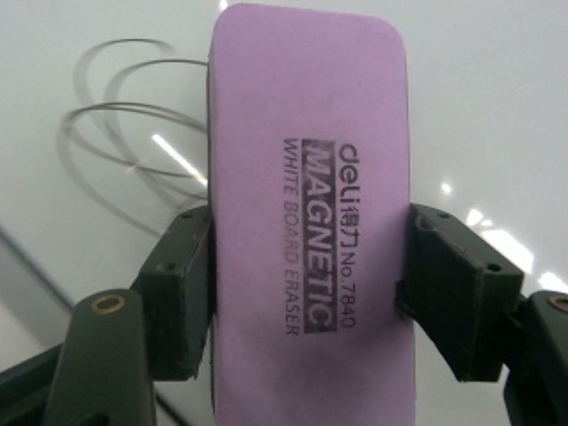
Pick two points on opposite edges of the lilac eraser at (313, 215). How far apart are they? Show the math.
Physical size ~ 4.5 cm
Opposite edges: (216, 217), (408, 214)
Size in the image = sqrt((408 - 216)**2 + (217 - 214)**2) = 192 px
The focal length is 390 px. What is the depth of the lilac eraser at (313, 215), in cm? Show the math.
Depth = focal length * physical size / size in the image = 390 * 4.5 / 192 = 9.1 cm
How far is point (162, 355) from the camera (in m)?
0.070
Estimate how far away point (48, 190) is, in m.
0.135
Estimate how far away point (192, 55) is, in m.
0.133
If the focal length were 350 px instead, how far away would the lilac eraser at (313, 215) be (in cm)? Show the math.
Depth = focal length * physical size / size in the image = 350 * 4.5 / 192 = 8.2 cm
